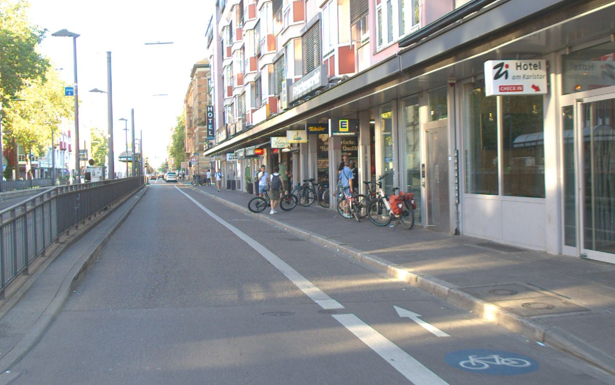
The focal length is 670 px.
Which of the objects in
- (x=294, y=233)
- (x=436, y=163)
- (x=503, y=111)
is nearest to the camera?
(x=503, y=111)

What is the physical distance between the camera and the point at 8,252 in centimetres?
791

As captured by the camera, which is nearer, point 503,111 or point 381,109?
point 503,111

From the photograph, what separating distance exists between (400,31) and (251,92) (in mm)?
26446

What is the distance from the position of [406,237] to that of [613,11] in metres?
6.99

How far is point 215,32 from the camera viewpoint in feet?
199

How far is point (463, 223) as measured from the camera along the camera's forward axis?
536 inches

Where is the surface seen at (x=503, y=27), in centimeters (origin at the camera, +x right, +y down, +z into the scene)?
(275, -222, 950)

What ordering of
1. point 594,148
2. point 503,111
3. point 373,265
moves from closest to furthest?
point 594,148, point 373,265, point 503,111

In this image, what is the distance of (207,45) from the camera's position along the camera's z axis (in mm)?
69122

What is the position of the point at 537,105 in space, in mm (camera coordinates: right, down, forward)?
(3778, -1371, 11151)

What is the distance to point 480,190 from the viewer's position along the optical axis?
13.8 metres

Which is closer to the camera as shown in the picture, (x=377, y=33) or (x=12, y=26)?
(x=377, y=33)

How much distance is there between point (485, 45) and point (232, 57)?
43872mm

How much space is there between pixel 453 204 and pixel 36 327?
899 centimetres

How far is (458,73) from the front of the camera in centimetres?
1351

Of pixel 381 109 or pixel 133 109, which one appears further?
pixel 133 109

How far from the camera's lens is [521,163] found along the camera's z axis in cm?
1397

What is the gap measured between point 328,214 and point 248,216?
178 inches

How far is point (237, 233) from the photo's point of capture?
56.8ft

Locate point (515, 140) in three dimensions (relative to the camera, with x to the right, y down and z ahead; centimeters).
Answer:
(422, -100, 1375)

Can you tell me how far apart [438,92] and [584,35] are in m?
5.86

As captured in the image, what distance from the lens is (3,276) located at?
7.59 meters
